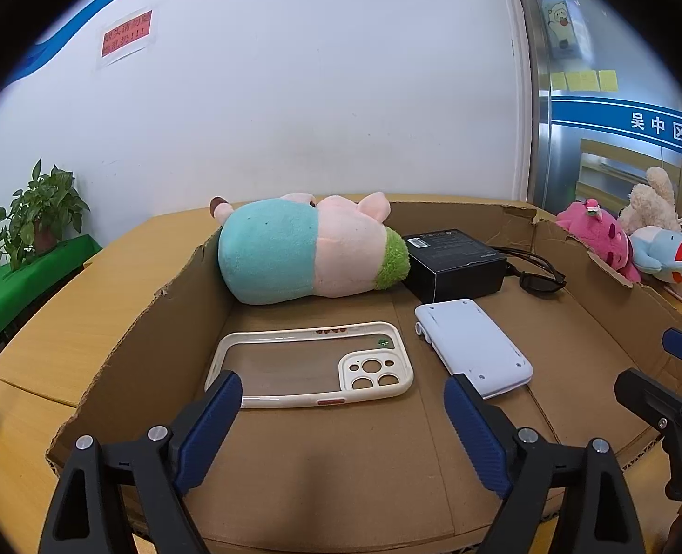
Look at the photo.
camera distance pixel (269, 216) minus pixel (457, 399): 148 mm
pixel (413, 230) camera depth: 368 mm
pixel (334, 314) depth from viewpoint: 270 mm
